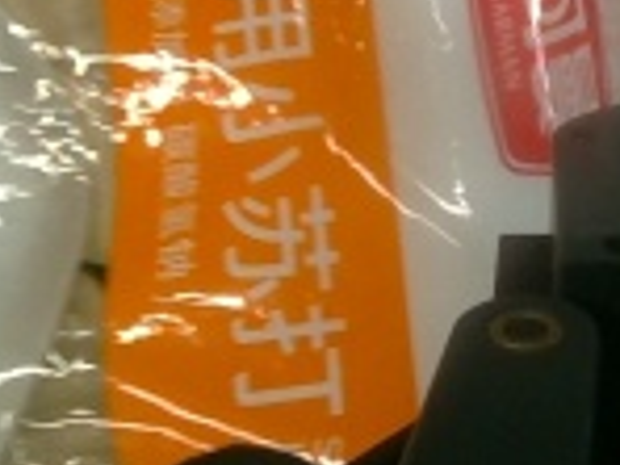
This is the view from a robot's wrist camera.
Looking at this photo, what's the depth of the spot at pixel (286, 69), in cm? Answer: 12.0
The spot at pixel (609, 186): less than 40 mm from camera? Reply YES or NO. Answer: NO
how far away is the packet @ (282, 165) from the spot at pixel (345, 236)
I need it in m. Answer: 0.012
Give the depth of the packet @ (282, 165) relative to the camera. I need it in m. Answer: 0.118
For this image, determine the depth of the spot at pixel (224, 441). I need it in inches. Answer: 4.6
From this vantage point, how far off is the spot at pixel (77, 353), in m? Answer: 0.125
